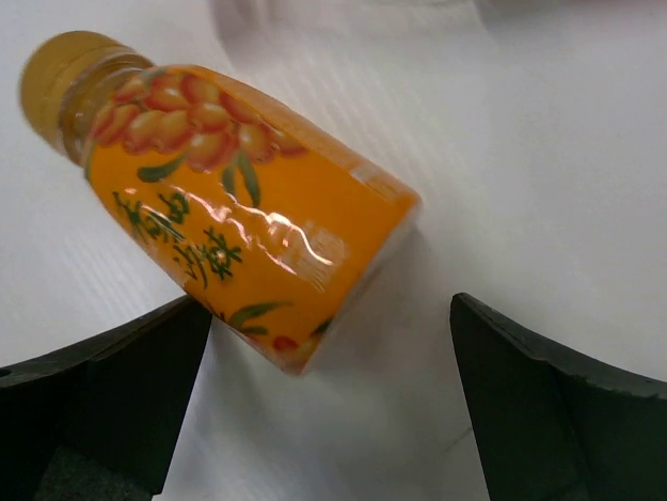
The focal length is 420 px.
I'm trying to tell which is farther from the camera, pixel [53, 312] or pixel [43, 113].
pixel [53, 312]
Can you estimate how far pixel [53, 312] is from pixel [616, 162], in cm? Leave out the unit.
21.3
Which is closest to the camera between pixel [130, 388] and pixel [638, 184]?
pixel [130, 388]
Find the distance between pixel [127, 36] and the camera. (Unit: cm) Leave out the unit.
16.0
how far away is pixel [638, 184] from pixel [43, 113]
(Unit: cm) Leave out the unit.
19.1
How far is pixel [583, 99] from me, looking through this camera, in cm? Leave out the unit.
14.9
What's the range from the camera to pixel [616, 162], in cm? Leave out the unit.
14.7
